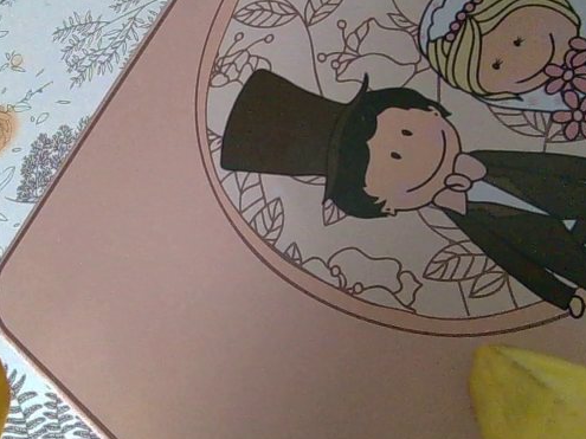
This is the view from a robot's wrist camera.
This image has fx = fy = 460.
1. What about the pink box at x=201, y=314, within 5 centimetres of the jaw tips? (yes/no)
Yes.
